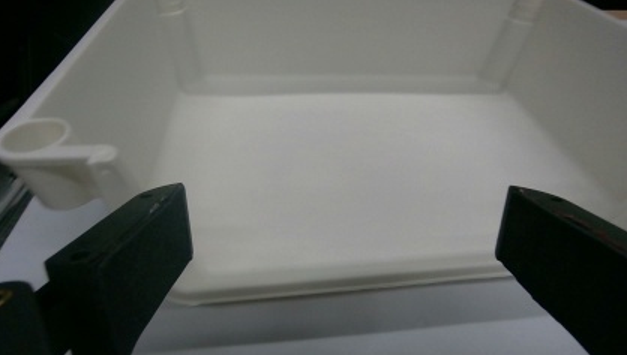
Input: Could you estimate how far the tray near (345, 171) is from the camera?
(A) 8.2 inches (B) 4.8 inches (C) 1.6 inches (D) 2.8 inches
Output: A
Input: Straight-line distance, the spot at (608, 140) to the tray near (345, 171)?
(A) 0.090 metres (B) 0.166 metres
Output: B
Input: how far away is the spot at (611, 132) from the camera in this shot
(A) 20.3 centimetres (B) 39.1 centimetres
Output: A
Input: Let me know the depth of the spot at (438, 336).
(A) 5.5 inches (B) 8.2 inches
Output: A
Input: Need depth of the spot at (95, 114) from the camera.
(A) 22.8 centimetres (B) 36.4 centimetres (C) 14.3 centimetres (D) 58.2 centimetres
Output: C
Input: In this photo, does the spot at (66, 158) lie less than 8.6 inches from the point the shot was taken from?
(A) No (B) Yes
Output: B
